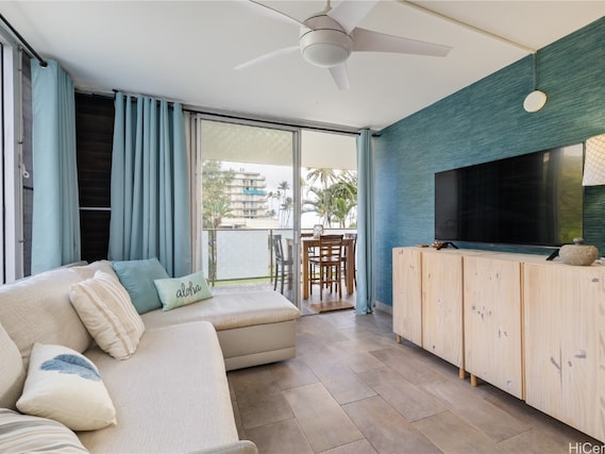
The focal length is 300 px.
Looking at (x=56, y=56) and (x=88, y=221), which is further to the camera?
(x=88, y=221)

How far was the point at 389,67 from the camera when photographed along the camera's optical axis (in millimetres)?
2390

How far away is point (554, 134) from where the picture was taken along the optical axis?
205 centimetres

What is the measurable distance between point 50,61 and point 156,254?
1.76m

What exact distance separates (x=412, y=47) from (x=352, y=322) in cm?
285

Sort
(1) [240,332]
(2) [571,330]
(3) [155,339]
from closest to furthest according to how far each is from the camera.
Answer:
(2) [571,330] < (3) [155,339] < (1) [240,332]

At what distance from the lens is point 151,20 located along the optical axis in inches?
75.6

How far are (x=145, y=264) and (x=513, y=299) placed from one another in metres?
2.82

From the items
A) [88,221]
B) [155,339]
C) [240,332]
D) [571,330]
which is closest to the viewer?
[571,330]

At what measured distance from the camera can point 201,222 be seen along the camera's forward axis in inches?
133

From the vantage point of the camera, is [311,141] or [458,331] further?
[311,141]

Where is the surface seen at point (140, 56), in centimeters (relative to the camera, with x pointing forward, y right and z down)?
(233, -123, -130)

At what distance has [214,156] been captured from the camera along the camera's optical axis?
3.48 metres

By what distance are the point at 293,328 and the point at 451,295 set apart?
1.29 meters

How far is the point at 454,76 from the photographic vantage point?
8.28 feet

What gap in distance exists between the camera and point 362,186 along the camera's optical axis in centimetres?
386

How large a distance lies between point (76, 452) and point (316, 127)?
3.61 m

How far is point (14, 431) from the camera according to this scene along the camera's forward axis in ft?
2.42

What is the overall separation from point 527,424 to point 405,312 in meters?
1.22

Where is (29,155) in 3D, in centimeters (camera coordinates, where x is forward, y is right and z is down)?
(233, -204, -53)

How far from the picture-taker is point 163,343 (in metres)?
1.79

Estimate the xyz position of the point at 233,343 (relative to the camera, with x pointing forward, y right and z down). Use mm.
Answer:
(2320, -527, 901)

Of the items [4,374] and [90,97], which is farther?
[90,97]
